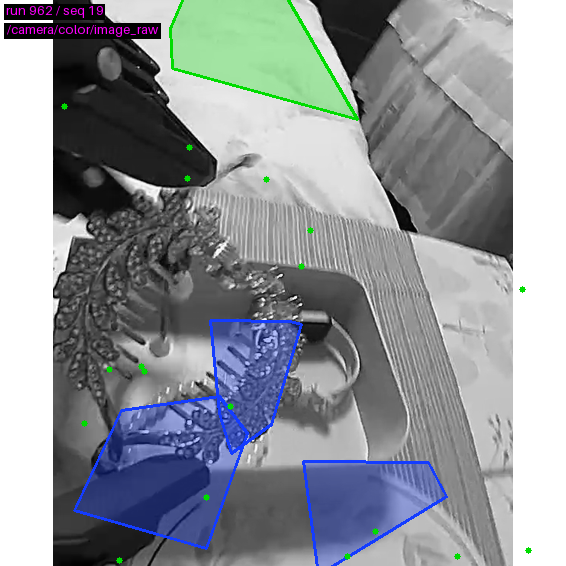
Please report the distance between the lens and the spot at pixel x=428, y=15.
1.74m

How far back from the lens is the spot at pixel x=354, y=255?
0.39m

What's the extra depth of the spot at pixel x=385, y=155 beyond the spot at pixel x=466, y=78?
0.41m

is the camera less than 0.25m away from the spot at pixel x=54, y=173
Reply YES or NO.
YES

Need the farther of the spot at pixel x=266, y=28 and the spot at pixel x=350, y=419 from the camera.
the spot at pixel x=266, y=28

